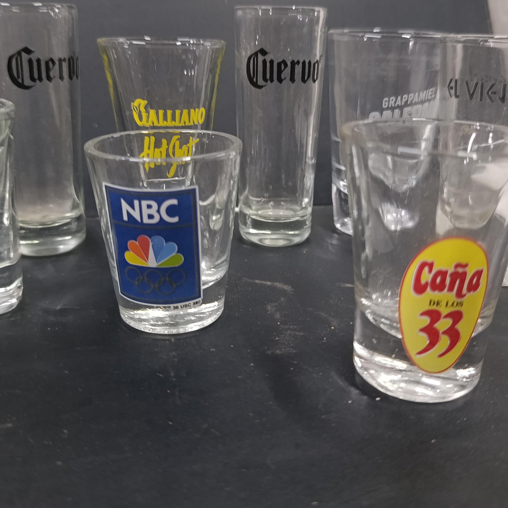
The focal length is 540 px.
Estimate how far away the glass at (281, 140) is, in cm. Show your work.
Edges: (281, 6), (281, 246)
Actual size ≈ 11.2 cm
Size in the image = 246 - 6 = 240 px
Distance from the camera = focal length * actual size / size in the image = 540 * 11.2 / 240 = 25.2 cm
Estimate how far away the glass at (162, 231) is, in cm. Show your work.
Edges: (166, 129), (164, 333)
Actual size ≈ 7.1 cm
Size in the image = sqrt((166 - 164)^2 + (333 - 129)^2) = 204 px
Distance from the camera = focal length * actual size / size in the image = 540 * 7.1 / 204 = 18.8 cm
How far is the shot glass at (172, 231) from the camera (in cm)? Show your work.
Edges: (163, 131), (163, 333)
Actual size ≈ 7.0 cm
Size in the image = 333 - 131 = 202 px
Distance from the camera = focal length * actual size / size in the image = 540 * 7.0 / 202 = 18.7 cm
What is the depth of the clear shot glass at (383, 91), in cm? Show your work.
Edges: (351, 28), (351, 234)
Actual size ≈ 10.2 cm
Size in the image = 234 - 28 = 206 px
Distance from the camera = focal length * actual size / size in the image = 540 * 10.2 / 206 = 26.7 cm
